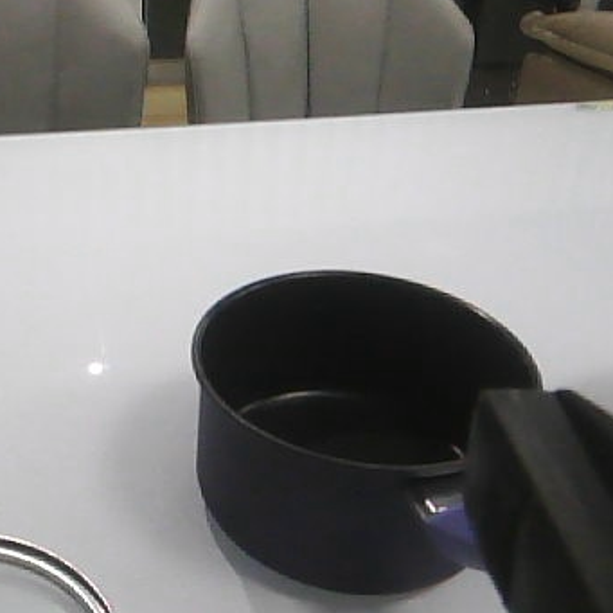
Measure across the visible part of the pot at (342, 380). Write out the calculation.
Physical size ≈ 17.3 cm
Opposite edges: (288, 576), (396, 279)
Size in the image = √((396 - 288)² + (576 - 279)²) = 316 px
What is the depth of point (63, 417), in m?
0.520
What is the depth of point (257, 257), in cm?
70.8
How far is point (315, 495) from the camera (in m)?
0.383
